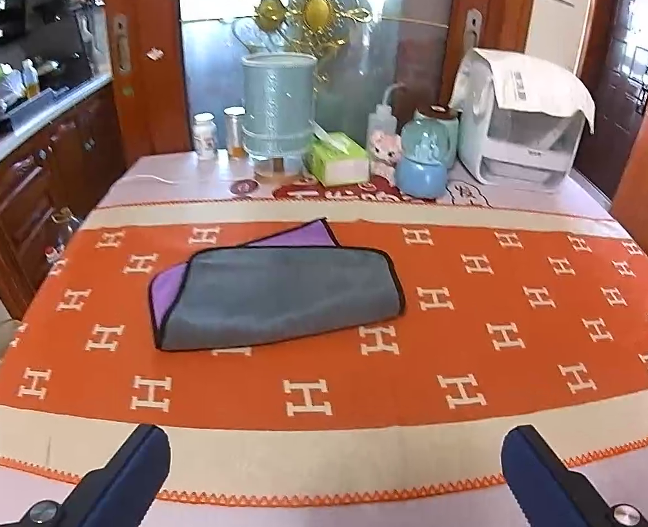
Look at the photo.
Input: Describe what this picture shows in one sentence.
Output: A gripper's two dark fingers reach toward a table with an orange and cream patterned cloth, on which lies a folded grey and purple cloth, with bottles, containers and a white appliance at the back.
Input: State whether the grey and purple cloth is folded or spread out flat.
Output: The grey and purple cloth is folded over.
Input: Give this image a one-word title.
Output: Tabletop
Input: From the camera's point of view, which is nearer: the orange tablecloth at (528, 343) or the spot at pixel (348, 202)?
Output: orange tablecloth at (528, 343)
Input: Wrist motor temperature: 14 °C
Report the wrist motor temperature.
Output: 14 °C
